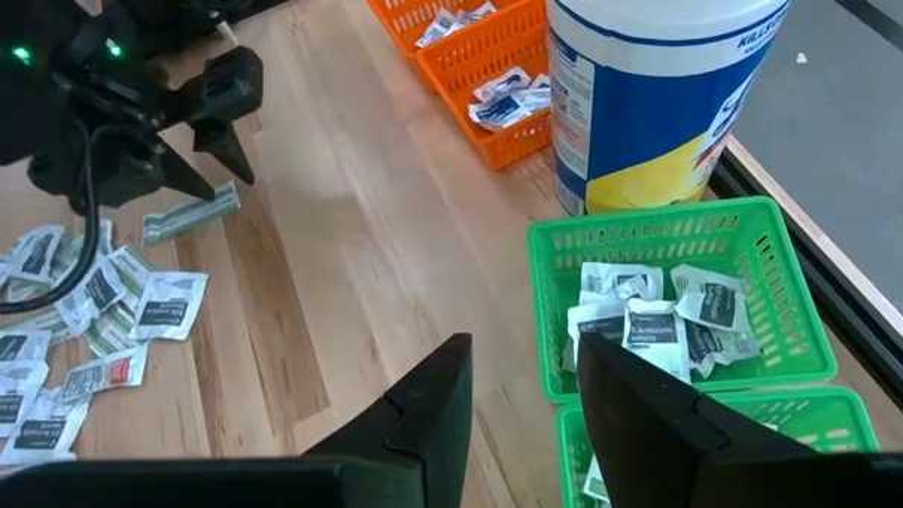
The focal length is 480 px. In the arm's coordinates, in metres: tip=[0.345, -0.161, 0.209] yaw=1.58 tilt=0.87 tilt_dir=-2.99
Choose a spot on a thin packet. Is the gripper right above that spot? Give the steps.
Thin packet: at (653, 337)
Spot straight below the gripper: (556, 448)
Error right in the picture ≈ 0.063 m
Error up in the picture ≈ 0.069 m
Picture right, in the arm's axes = (cos(yaw), sin(yaw)) = (cos(1.58), sin(1.58)) = (-0.009, 1.000)
Picture up, in the arm's axes = (-sin(yaw), cos(yaw)) = (-1.000, -0.009)
Move = error right × picture right + error up × picture up = 0.063 × (-0.009, 1.000) + 0.069 × (-1.000, -0.009) = (-0.070, 0.062) m
New position = tip + move = (0.345, -0.161) + (-0.070, 0.062) = (0.275, -0.099) m
Distance to move = √((-0.070)² + 0.062²) = 0.094 m
Lined up (within 0.02 m)? 0.094 ≥ 0.02, so no
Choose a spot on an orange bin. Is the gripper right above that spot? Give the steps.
Orange bin: at (501, 43)
Spot straight below the gripper: (556, 448)
Error right in the picture ≈ -0.026 m
Error up in the picture ≈ 0.329 m
Picture right, in the arm's axes = (cos(yaw), sin(yaw)) = (cos(1.58), sin(1.58)) = (-0.009, 1.000)
Picture up, in the arm's axes = (-sin(yaw), cos(yaw)) = (-1.000, -0.009)
Move = error right × picture right + error up × picture up = -0.026 × (-0.009, 1.000) + 0.329 × (-1.000, -0.009) = (-0.329, -0.029) m
New position = tip + move = (0.345, -0.161) + (-0.329, -0.029) = (0.016, -0.190) m
Distance to move = √((-0.329)² + (-0.029)²) = 0.330 m
Lined up (within 0.02 m)? 0.330 ≥ 0.02, so no
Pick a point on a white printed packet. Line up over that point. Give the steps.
White printed packet: at (170, 303)
Spot straight below the gripper: (556, 448)
Error right in the picture ≈ -0.298 m
Error up in the picture ≈ 0.119 m
Picture right, in the arm's axes = (cos(yaw), sin(yaw)) = (cos(1.58), sin(1.58)) = (-0.009, 1.000)
Picture up, in the arm's axes = (-sin(yaw), cos(yaw)) = (-1.000, -0.009)
Move = error right × picture right + error up × picture up = -0.298 × (-0.009, 1.000) + 0.119 × (-1.000, -0.009) = (-0.116, -0.299) m
New position = tip + move = (0.345, -0.161) + (-0.116, -0.299) = (0.229, -0.460) m
Distance to move = √((-0.116)² + (-0.299)²) = 0.321 m
Lined up already (within 0.02 m)? 0.321 ≥ 0.02, so no
